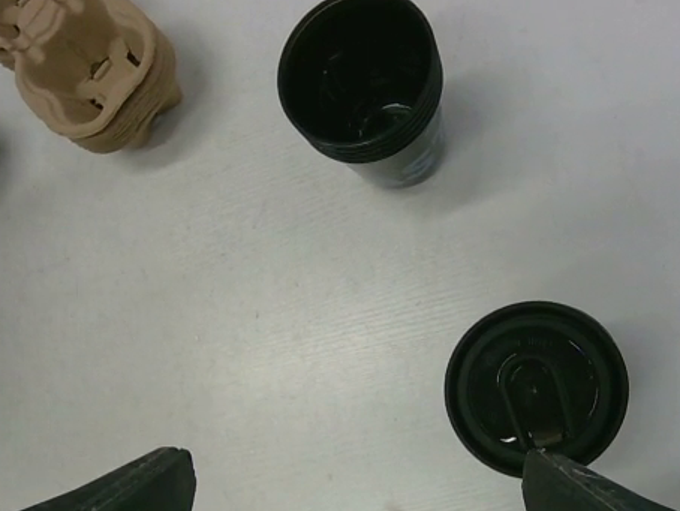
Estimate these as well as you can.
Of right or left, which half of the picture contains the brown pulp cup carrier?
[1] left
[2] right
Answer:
1
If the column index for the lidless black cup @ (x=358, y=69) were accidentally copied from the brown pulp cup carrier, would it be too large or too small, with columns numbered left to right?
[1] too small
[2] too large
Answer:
1
